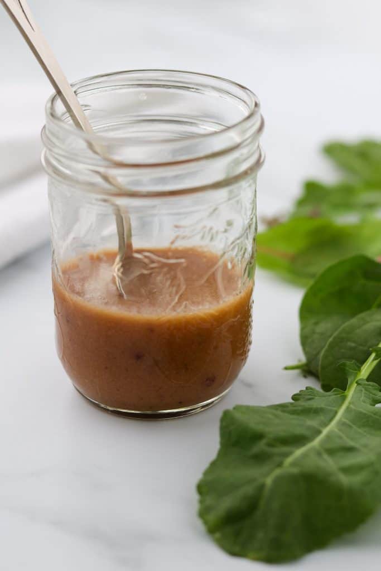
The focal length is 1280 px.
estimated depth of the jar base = 43.5 cm
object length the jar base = 4.9 cm
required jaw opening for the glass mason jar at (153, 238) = 6.7 cm
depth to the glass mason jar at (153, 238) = 44.8 cm
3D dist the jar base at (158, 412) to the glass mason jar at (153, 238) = 6.1 cm
